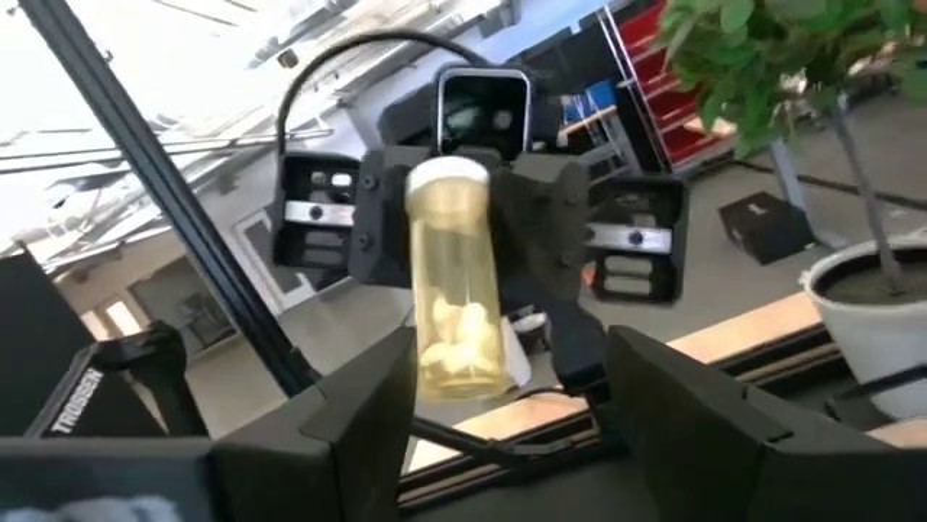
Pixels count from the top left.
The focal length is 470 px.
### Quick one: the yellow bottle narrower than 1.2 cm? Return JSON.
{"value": false}

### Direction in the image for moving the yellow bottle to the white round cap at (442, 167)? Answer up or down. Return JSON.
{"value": "up"}

